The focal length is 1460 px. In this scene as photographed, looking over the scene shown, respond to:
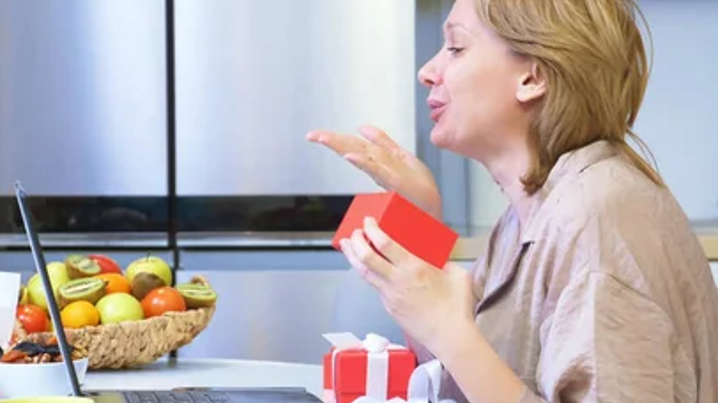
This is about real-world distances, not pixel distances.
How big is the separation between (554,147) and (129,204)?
1.65 meters

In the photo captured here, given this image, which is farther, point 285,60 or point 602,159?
point 285,60

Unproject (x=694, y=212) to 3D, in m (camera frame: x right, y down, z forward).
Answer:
(0.82, 0.03, 3.54)

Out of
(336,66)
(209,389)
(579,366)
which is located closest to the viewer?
(579,366)

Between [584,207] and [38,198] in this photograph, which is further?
[38,198]

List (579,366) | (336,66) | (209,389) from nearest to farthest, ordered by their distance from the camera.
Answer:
(579,366), (209,389), (336,66)

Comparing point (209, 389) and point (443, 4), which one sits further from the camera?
point (443, 4)

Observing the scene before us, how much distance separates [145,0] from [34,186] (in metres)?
0.46

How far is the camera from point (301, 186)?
3.05 m

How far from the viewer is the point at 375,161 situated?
1.99 meters

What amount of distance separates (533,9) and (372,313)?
33.2 inches

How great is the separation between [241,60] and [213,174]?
24cm

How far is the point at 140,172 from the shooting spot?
3082mm

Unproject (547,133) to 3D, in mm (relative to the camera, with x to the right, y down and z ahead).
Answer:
(207, -75, 1602)

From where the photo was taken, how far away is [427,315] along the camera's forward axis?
1.39m

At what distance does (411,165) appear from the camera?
201cm

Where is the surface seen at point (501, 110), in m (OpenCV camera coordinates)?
(0.16, -0.10, 1.64)

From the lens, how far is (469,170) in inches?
140

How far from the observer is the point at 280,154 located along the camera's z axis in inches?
120

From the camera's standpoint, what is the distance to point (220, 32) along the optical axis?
304 cm

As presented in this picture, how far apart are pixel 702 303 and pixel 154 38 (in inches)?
72.7

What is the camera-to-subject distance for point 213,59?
9.98 feet

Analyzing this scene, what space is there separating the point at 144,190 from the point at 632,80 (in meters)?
1.68
